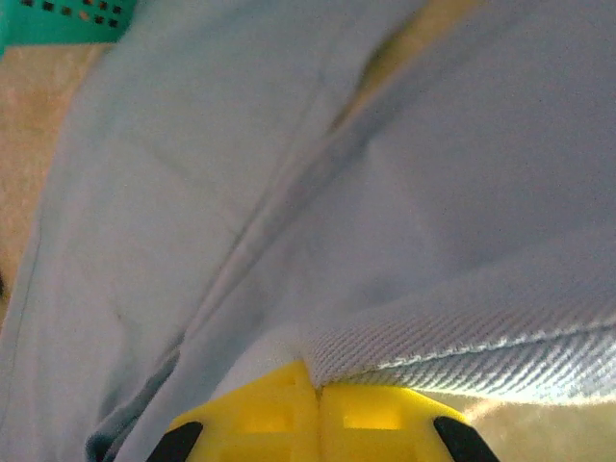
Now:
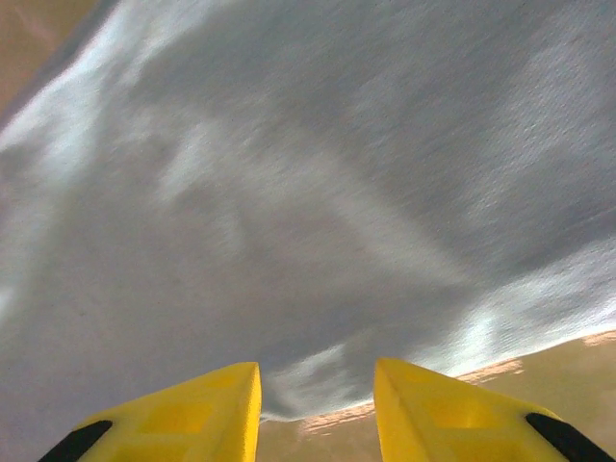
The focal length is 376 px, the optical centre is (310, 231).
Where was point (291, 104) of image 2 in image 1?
[253, 127]
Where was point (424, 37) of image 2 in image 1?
[310, 61]
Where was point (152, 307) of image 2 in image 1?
[209, 294]
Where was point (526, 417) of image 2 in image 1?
on the gripper
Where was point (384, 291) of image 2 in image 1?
[341, 222]
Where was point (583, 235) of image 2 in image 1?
[439, 137]
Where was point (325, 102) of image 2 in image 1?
[271, 118]
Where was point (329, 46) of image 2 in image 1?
[264, 86]
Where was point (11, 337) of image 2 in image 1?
[128, 355]
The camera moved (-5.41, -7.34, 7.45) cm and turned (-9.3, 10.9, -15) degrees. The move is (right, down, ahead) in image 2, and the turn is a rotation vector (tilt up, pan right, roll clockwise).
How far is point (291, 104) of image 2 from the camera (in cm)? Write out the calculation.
Same point in image 1: (253, 127)
Lens distortion: small
Corrected for the turn = (253, 127) rotated by (9.3, -10.9, 15) degrees = (212, 29)
Parallax in x = 212 − 291 = -79 px
Pixels from centre = 212 − 310 = -98 px
Depth = (focal length × move right − pixels from centre × move ahead) ÷ parallax = (376 × (-5.41) − (-98) × 7.45) ÷ (-79) = (-2034.16 − (-730.1)) ÷ (-79) = -1304.06 ÷ (-79) = 16.5 cm
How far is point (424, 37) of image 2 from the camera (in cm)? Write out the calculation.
Same point in image 1: (310, 61)
Lens distortion: small
Corrected for the turn = (310, 61) rotated by (9.3, -10.9, 15) degrees = (292, -23)
Parallax in x = 292 − 424 = -132 px
Pixels from centre = 292 − 310 = -18 px
Depth = (focal length × move right − pixels from centre × move ahead) ÷ parallax = (376 × (-5.41) − (-18) × 7.45) ÷ (-132) = (-2034.16 − (-134.1)) ÷ (-132) = -1900.06 ÷ (-132) = 14.4 cm
